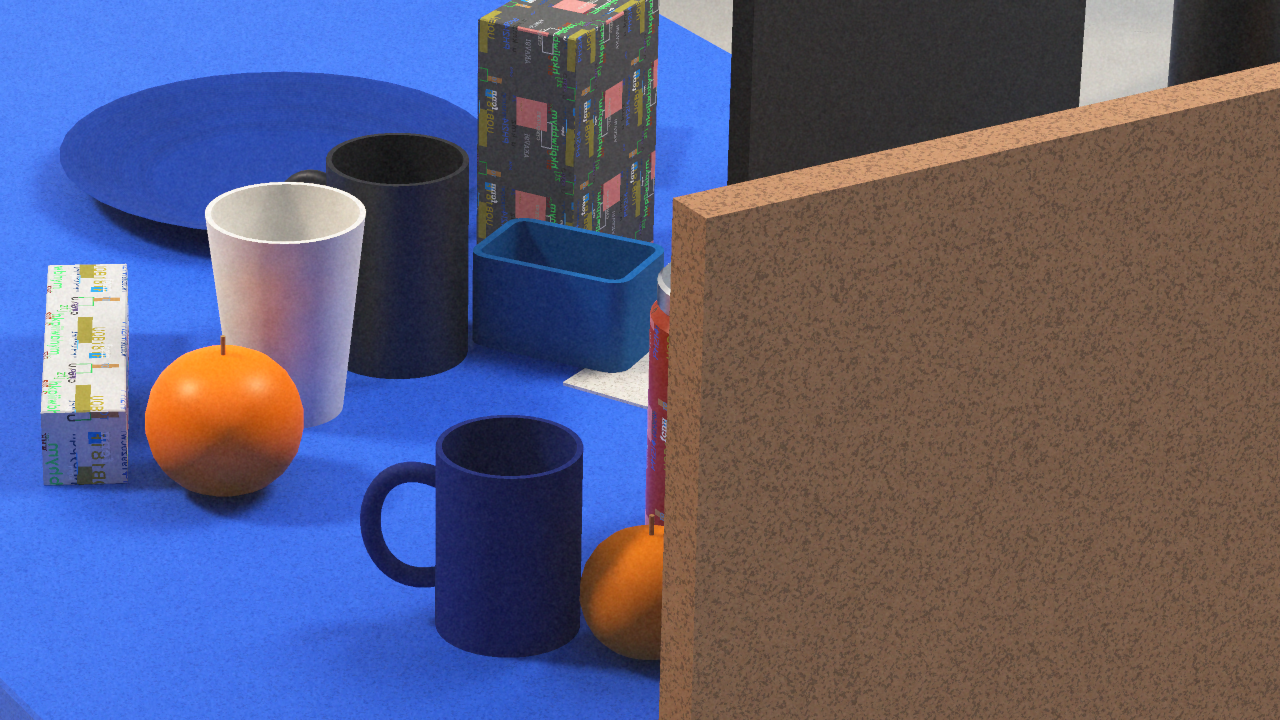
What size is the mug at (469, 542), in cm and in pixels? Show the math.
True size ≈ 11.2 cm
Edges: (468, 651), (472, 419)
Size in the image = √((472 − 468)² + (651 − 419)²) = 232 px
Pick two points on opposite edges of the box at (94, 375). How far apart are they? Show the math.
True size ≈ 4.4 cm
Edges: (43, 375), (128, 375)
Size in the image = 128 − 43 = 85 px
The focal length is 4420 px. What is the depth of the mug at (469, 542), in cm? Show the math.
Distance = focal length × true size / size in the image = 4420 × 11.2 / 232 = 213.4 cm
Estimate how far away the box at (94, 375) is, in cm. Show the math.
Distance = focal length × true size / size in the image = 4420 × 4.4 / 85 = 228.8 cm
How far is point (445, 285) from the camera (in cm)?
238.9
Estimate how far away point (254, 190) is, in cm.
235.1
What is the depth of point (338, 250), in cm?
229.7
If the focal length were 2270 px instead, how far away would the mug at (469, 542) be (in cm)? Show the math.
Distance = focal length × true size / size in the image = 2270 × 11.2 / 232 = 109.6 cm
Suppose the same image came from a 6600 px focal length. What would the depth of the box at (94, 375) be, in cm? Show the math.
Distance = focal length × true size / size in the image = 6600 × 4.4 / 85 = 341.6 cm
